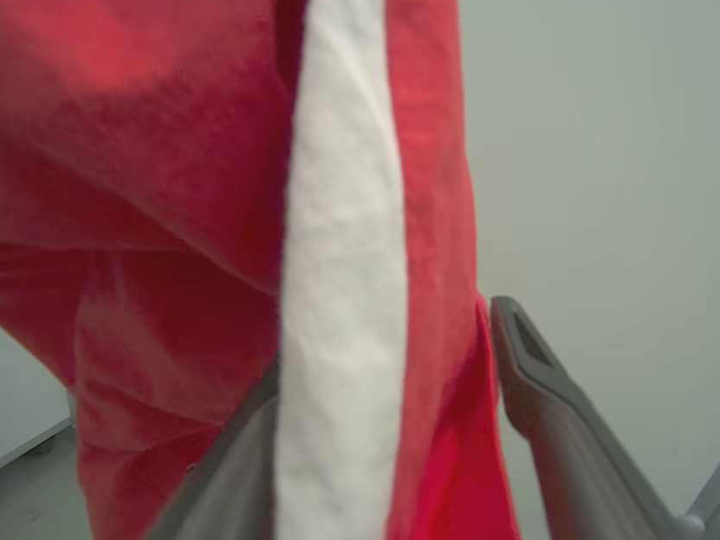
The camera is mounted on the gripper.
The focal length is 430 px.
### Tell me how far it is between point 12,405 and point 658,338. [cm]
~88.0 cm

### Find the real distance, not the image one, between point 561,256 and point 523,243. [cm]
Somewhere around 4.8 cm.

### Length of the straight line joining point 610,8 and point 625,198? [cm]
Somewhere around 20.4 cm.

